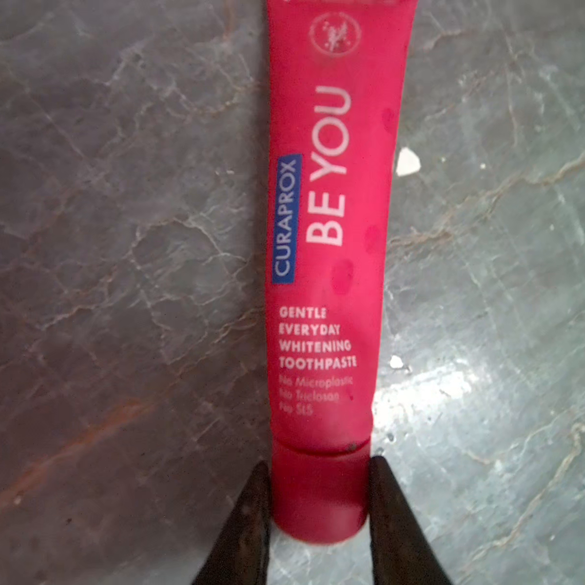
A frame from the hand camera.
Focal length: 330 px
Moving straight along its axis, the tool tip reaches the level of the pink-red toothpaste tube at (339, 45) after 4.4 cm.
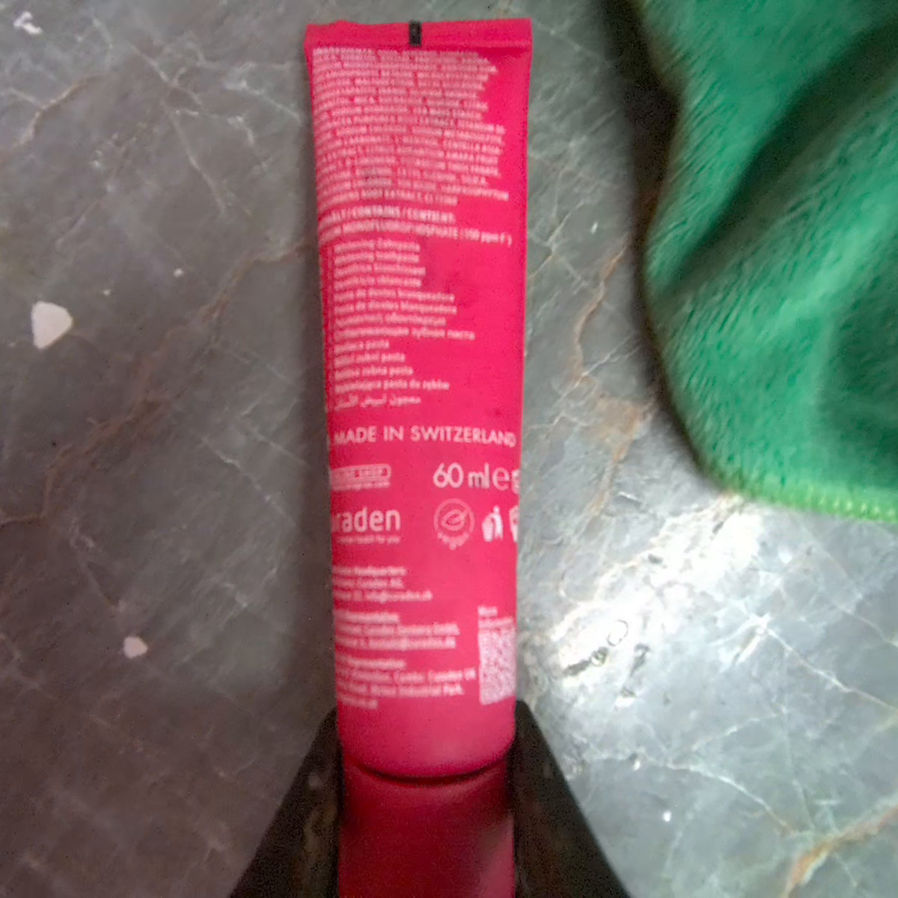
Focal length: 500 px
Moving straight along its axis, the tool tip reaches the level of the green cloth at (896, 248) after 2.8 cm.
